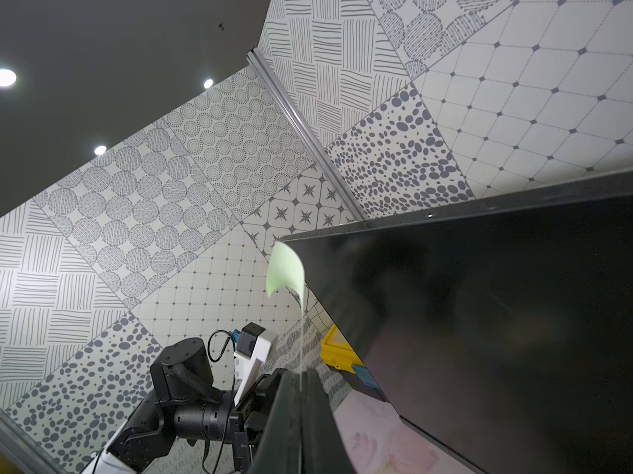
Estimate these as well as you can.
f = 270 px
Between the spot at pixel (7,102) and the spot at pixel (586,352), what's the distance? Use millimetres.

~1980 millimetres

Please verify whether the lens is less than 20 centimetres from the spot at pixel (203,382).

No

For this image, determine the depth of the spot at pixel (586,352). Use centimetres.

~15.1 centimetres

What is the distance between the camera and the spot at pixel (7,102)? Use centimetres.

~112.9 centimetres

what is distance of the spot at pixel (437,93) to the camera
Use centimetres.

~47.8 centimetres

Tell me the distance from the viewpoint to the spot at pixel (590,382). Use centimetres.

~16.1 centimetres

